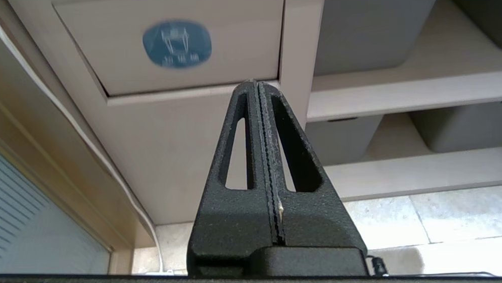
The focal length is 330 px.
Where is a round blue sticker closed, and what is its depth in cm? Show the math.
Position in the image: (177, 44)
Edges: (143, 46), (211, 42)
Size in the image = sqrt((211 - 143)^2 + (46 - 42)^2) = 68 px
True size: about 9.8 cm
Depth = focal length * true size / size in the image = 330 * 9.8 / 68 = 47.6 cm
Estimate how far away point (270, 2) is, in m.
0.433
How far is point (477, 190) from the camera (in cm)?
96.4
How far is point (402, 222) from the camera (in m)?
0.921
